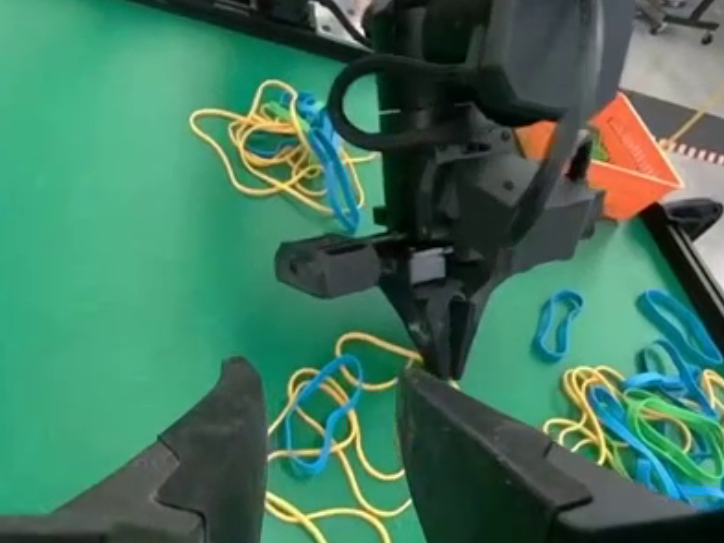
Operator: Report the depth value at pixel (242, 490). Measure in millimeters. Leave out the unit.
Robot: 76
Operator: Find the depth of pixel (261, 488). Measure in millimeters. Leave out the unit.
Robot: 93
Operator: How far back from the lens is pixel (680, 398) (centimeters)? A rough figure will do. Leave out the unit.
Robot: 43
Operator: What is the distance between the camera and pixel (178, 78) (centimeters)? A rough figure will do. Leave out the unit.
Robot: 47
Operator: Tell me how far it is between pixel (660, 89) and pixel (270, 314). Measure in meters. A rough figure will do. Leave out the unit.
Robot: 3.79
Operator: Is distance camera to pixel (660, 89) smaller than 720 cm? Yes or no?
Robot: Yes
